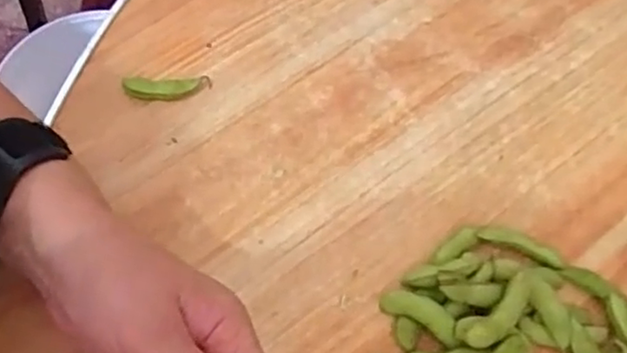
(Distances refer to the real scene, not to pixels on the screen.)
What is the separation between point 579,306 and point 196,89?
253 millimetres

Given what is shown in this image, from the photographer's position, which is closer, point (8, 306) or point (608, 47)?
point (8, 306)

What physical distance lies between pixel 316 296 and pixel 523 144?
0.163m

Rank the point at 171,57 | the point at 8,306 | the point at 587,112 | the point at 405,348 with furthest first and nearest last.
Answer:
1. the point at 587,112
2. the point at 171,57
3. the point at 405,348
4. the point at 8,306

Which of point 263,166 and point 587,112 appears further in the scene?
point 587,112

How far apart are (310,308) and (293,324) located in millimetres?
13

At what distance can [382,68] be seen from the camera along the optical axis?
433 millimetres

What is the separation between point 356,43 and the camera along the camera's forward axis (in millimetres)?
440

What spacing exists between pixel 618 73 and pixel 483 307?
198 millimetres

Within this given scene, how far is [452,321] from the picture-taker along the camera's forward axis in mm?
359

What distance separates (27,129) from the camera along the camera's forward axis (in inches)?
11.73

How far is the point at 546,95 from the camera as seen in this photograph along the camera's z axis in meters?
0.449

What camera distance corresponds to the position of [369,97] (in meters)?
0.422

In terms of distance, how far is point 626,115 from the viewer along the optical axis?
0.454 meters

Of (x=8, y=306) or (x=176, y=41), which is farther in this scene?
(x=176, y=41)

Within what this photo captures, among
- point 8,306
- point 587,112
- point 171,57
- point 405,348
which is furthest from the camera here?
point 587,112

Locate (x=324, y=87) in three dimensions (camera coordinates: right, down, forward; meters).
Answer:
(0.005, -0.056, 0.420)

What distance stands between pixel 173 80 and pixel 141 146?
4.6 cm

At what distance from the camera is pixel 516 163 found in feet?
1.393

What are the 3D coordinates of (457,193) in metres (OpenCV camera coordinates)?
(0.083, 0.010, 0.411)

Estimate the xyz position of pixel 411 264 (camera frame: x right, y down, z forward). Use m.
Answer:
(0.053, 0.050, 0.382)

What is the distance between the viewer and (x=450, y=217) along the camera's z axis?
0.402 meters

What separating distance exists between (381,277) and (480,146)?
10.8 centimetres
